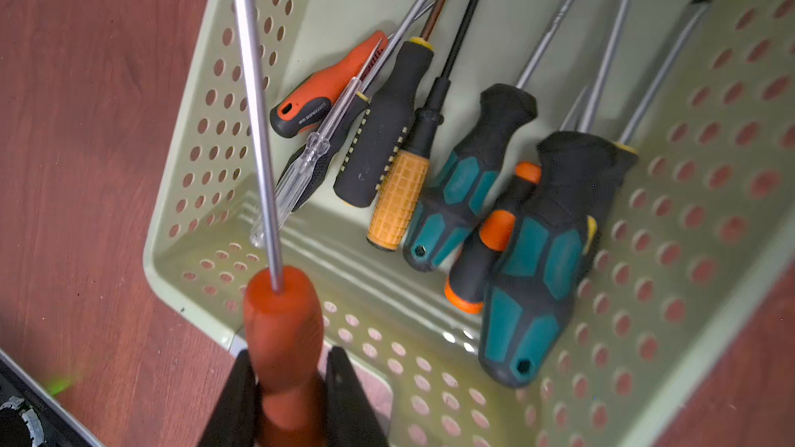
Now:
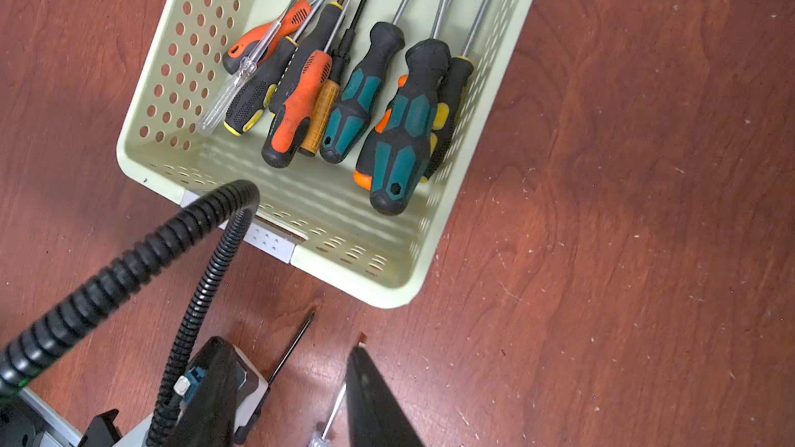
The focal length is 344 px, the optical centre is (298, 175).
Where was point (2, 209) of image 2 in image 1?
[25, 241]
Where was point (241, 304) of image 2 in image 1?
hidden
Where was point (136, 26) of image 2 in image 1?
[148, 38]
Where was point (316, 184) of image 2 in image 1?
[386, 275]
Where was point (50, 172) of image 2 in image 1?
[70, 209]
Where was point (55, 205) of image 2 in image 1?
[80, 246]
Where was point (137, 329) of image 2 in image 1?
[181, 392]
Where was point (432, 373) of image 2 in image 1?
out of view
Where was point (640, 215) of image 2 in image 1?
out of view
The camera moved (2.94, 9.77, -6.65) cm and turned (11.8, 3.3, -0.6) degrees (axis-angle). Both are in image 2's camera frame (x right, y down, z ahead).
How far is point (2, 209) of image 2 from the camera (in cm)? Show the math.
In image 1: (25, 241)
Lens distortion: small
Corrected for the turn = (25, 241) rotated by (-11.8, -3.3, 0.6) degrees = (-30, 321)
Disparity in y = 321 - 209 = 112 px
Pixels from centre = 321 - 175 = 146 px
Depth = (focal length * move down - pixels from centre * move ahead) / disparity = (344 * 9.77 - 146 * (-6.65)) / 112 = (3360.88 - (-970.9)) / 112 = 4331.78 / 112 = 38.7 cm
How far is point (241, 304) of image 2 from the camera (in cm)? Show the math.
In image 1: hidden, so can't triangulate
Estimated depth ~ 28.2 cm
